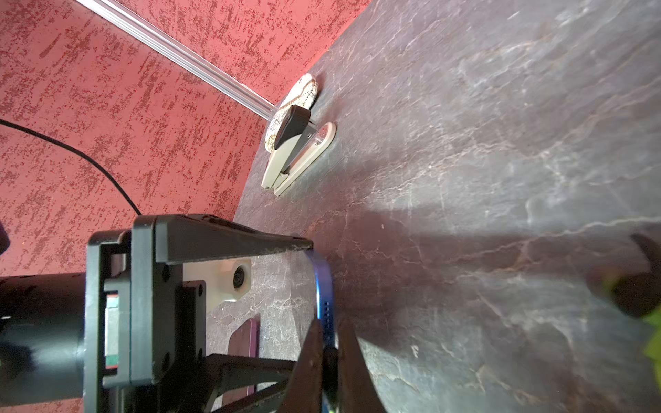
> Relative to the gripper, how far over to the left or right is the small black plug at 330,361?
0.001 m to the right
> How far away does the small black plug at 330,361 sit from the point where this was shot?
0.079 m
